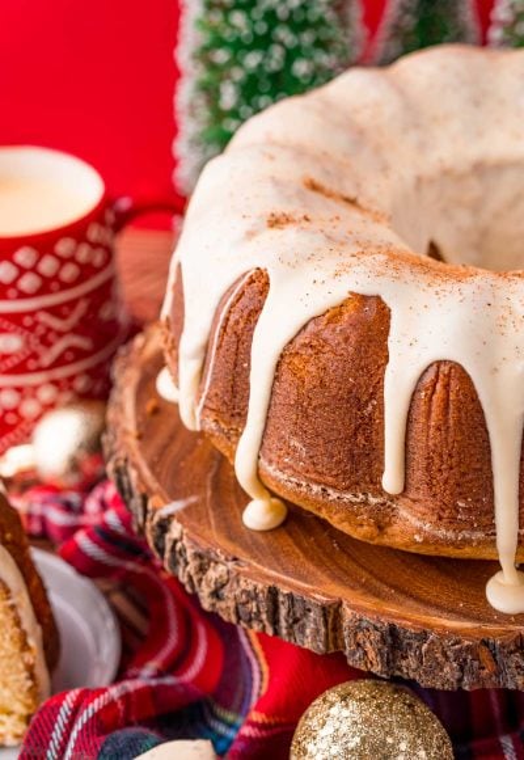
Is the mug handle farther from the camera than the gold ornament ball @ (370,726), or is it the other way around? Answer: The mug handle.
As seen in the photo, which lies farther from the camera: point (411,337) or point (140,97)? Answer: Point (140,97).
Estimate how far the mug handle @ (140,209) lies from the gold ornament ball @ (370,726) in the physical scene. Answer: Approx. 291 mm.
